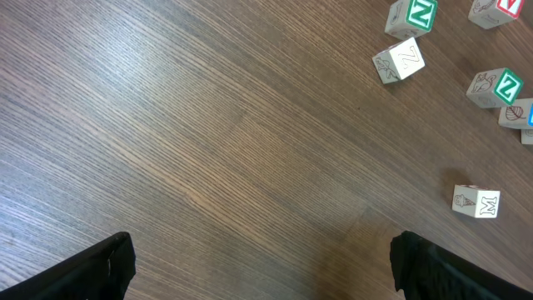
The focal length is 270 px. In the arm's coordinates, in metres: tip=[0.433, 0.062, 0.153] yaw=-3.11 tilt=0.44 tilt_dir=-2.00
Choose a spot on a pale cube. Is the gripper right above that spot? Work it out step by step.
Pale cube: pixel (476, 200)
Where the gripper would land: (230, 175)
Offset right in the image: about 0.257 m
Offset up in the image: about -0.030 m
Image right, in the arm's axes = (cos(yaw), sin(yaw)) = (cos(-3.11), sin(-3.11)) = (-1.000, -0.032)
Image up, in the arm's axes = (-sin(yaw), cos(yaw)) = (0.032, -1.000)
Move = offset right * image right + offset up * image up = 0.257 * (-1.000, -0.032) + (-0.030) * (0.032, -1.000) = (-0.258, 0.022) m
New position = tip + move = (0.433, 0.062) + (-0.258, 0.022) = (0.175, 0.084) m
Distance to move = sqrt((-0.258)^2 + 0.022^2) = 0.259 m
Lined up (within 0.02 m)? 0.259 >= 0.02, so no
